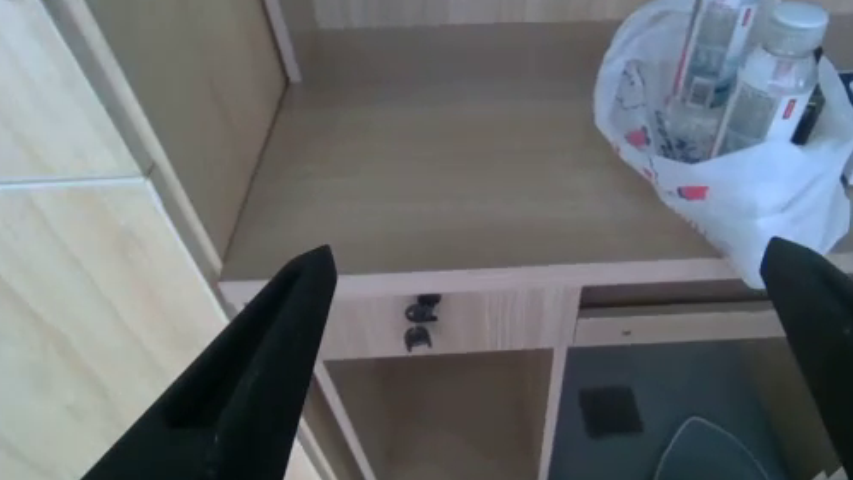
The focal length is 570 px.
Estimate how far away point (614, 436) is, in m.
0.995
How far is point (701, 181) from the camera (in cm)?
41.0
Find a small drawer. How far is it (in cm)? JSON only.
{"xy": [506, 318], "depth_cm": 50.9}
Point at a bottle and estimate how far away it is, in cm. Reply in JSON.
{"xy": [776, 77], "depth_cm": 36.9}
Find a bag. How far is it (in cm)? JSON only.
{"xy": [761, 192], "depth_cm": 39.2}
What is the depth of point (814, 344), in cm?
10.7
